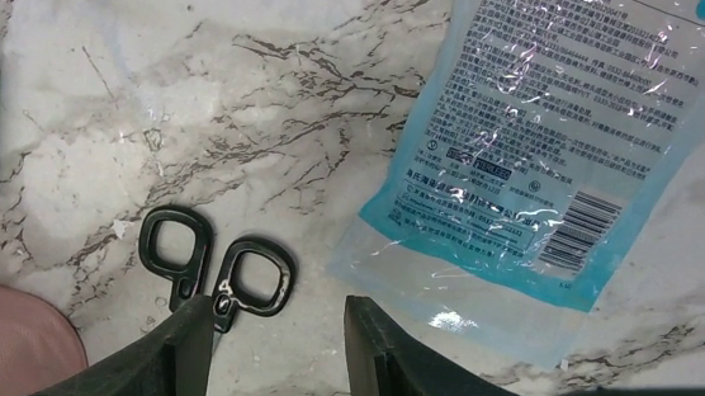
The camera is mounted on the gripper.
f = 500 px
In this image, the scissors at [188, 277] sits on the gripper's left.
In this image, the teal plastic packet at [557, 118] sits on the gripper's right.
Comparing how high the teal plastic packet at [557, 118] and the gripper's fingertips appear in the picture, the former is higher.
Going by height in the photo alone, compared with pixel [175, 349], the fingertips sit higher.
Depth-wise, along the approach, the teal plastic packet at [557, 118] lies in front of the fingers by 45 mm.
